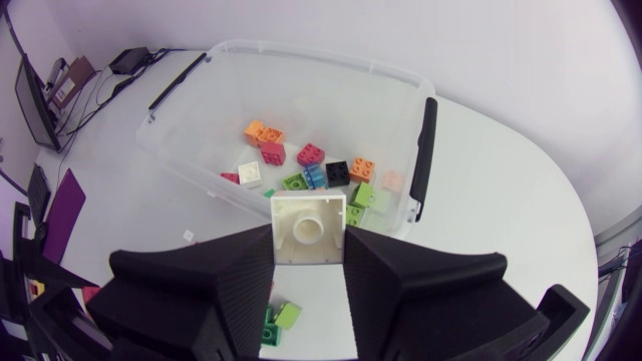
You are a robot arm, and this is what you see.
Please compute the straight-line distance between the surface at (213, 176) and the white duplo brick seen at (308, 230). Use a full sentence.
The direct distance between the surface at (213, 176) and the white duplo brick seen at (308, 230) works out to 9.7cm.
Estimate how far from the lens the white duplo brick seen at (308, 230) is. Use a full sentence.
Along the camera's viewing axis, the white duplo brick seen at (308, 230) is 10.2cm out.
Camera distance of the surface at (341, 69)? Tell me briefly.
The surface at (341, 69) is at a depth of 23.8cm.
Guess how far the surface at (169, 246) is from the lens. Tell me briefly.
The surface at (169, 246) sits 30.6cm from the camera.
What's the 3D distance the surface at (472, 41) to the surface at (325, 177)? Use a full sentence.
The distance separating the surface at (472, 41) and the surface at (325, 177) is roughly 38.8cm.
